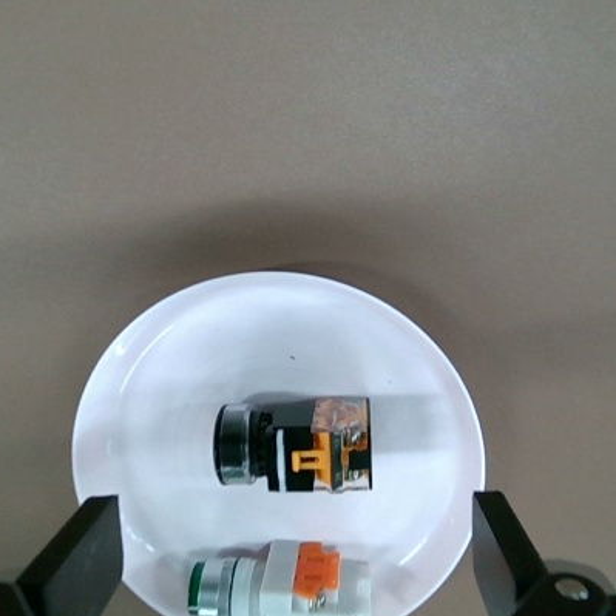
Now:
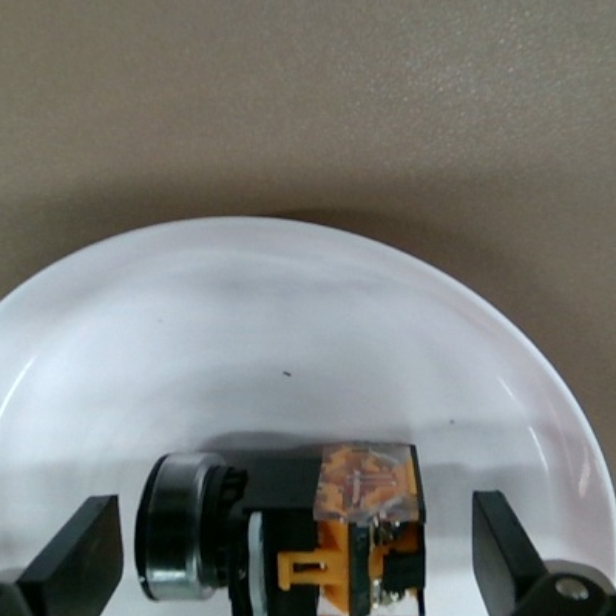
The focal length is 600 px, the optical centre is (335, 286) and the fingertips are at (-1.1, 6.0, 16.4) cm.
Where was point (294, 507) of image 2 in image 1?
[300, 426]
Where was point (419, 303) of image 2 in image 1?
[370, 316]
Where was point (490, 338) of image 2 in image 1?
[408, 335]
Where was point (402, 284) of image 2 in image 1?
[360, 306]
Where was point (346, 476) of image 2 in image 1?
[329, 413]
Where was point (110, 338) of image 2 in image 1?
[188, 340]
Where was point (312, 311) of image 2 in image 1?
[307, 321]
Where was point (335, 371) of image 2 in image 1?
[321, 355]
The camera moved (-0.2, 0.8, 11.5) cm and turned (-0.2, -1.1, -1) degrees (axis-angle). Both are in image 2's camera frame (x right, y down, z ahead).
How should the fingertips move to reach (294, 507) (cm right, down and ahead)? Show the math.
Match in image 1: (300, 426)
Lens distortion: small
With the camera's turn undone = (300, 426) rotated by (0.2, 1.1, 1) degrees = (309, 423)
Parallax in y = 423 - 507 = -84 px
Pixels from centre = 423 - 286 = 137 px
Depth = (focal length * move down - pixels from centre * move ahead) / parallax = (600 * 0.8 - 137 * 11.5) / (-84) = (480 - 1575.5) / (-84) = -1095.5 / (-84) = 13.0 cm
Right of the camera = (x - centre x) * depth / focal length = (294 - 335) * 13.0 / 600 = -0.9 cm
Down from the camera = (y - centre y) * depth / focal length = (507 - 286) * 13.0 / 600 = 4.8 cm
From the fingertips = (right, down, depth) - fingertips = (-0.9, 4.8, 13.0) - (-1.1, 6.0, 16.4) = (0.2, -1.2, -3.4) cm
Is that point where the fingertips would close? maybe
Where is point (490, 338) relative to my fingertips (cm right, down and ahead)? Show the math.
Match in image 1: (408, 335)
Lens distortion: small
With the camera's turn undone = (408, 335) rotated by (0.2, 1.1, 1) degrees = (419, 334)
Parallax in x = 419 - 490 = -71 px
Pixels from centre = 419 - 335 = 84 px
Depth = (focal length * move right - pixels from centre * move ahead) / parallax = (600 * (-0.2) - 84 * 11.5) / (-71) = (-120 - 966) / (-71) = -1086 / (-71) = 15.3 cm
Right of the camera = (x - centre x) * depth / focal length = (490 - 335) * 15.3 / 600 = 4.0 cm
Down from the camera = (y - centre y) * depth / focal length = (338 - 286) * 15.3 / 600 = 1.3 cm
From the fingertips = (right, down, depth) - fingertips = (4.0, 1.3, 15.3) - (-1.1, 6.0, 16.4) = (5.1, -4.7, -1.1) cm
Is that point where the fingertips would close? no
